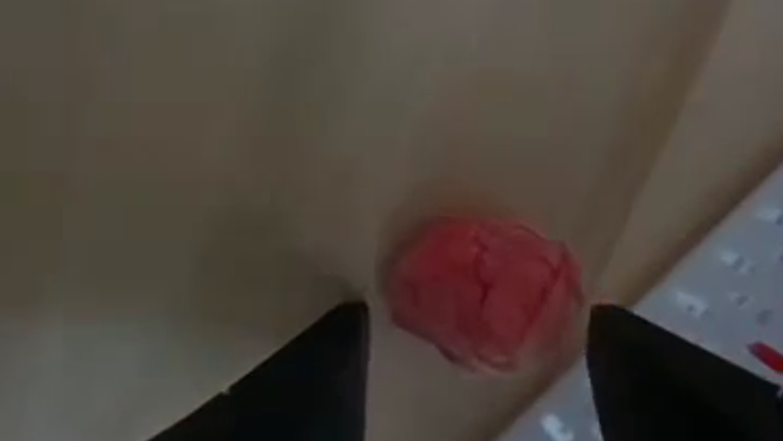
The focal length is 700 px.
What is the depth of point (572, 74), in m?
0.11
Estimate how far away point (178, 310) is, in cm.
9.7
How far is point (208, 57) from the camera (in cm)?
8.4
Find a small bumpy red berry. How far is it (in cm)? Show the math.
Location: (483, 290)
Edges: (396, 248), (565, 332)
Size in pixels = √((565 − 396)² + (332 − 248)²) = 189 px
Physical size ≈ 2.9 cm
Depth = focal length × physical size ÷ size in pixels = 700 × 2.9 ÷ 189 = 10.7 cm
